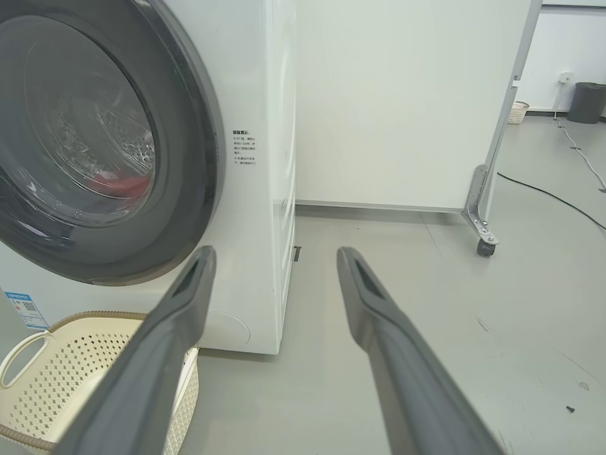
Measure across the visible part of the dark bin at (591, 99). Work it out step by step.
Physical size ≈ 25.6 cm
Edge pixels: (586, 123), (596, 84)
Size in the image = √((596 − 586)² + (123 − 84)²) = 40 px
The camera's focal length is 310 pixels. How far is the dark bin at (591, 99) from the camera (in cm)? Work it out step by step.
Depth = focal length × physical size / size in the image = 310 × 25.6 / 40 = 198.4 cm
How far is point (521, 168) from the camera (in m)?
1.474
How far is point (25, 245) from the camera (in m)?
0.492
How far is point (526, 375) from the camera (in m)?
0.586
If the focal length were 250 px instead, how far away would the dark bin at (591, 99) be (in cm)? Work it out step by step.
Depth = focal length × physical size / size in the image = 250 × 25.6 / 40 = 160.0 cm
